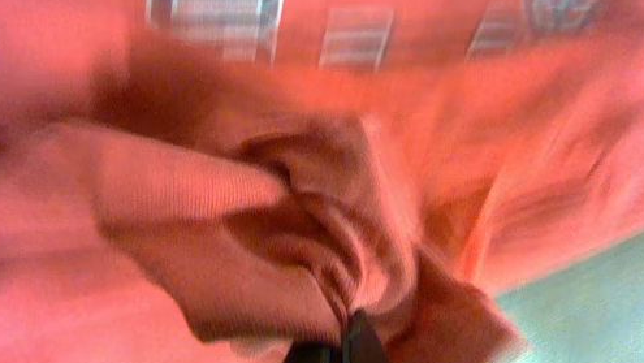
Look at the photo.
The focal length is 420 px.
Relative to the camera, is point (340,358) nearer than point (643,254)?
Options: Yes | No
Yes
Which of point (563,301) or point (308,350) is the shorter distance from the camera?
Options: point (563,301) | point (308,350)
point (308,350)
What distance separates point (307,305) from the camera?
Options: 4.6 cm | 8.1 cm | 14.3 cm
8.1 cm
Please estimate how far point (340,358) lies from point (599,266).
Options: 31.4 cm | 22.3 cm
22.3 cm
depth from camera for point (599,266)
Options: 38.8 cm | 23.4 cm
23.4 cm
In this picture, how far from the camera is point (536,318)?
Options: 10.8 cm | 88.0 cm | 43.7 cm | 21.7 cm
21.7 cm
